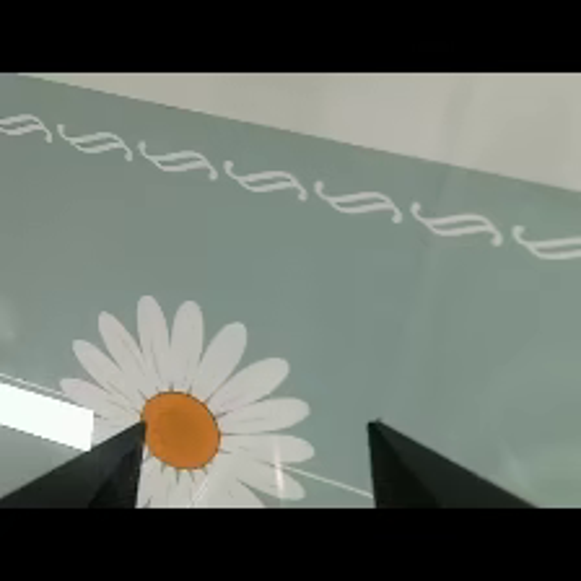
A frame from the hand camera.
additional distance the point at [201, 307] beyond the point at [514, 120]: 50 millimetres
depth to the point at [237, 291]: 244 millimetres
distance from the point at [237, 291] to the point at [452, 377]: 91 millimetres
